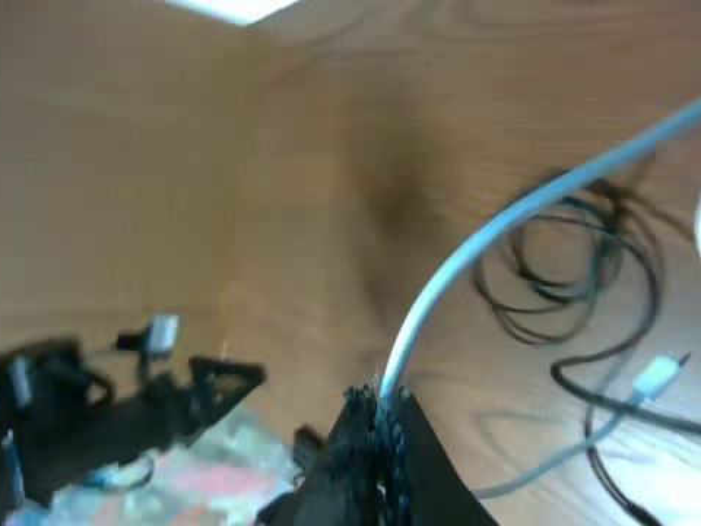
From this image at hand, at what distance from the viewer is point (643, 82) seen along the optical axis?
396 mm

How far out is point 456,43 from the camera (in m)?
0.559

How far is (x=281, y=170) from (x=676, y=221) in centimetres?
67.3

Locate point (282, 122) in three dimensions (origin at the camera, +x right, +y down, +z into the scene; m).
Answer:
(-0.126, -0.265, 0.894)

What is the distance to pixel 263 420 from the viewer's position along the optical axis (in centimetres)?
95.8

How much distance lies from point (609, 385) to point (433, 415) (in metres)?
0.233

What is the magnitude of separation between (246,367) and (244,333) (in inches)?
21.71

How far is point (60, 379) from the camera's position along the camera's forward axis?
40.6 centimetres

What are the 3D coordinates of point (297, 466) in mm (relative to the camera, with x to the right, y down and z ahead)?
(-90, 348, 813)

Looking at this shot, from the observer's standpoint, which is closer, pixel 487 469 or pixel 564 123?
pixel 564 123

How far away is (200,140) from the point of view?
99.8 cm

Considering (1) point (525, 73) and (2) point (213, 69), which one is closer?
(1) point (525, 73)

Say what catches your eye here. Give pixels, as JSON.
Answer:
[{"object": "white cable", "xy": [557, 187]}]

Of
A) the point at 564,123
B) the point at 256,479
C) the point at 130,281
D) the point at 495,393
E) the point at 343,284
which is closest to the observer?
the point at 564,123

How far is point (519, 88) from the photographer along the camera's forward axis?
49.3 cm

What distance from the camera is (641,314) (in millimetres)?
399

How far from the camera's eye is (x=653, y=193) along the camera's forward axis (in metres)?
0.390

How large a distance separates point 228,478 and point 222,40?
1.023 m
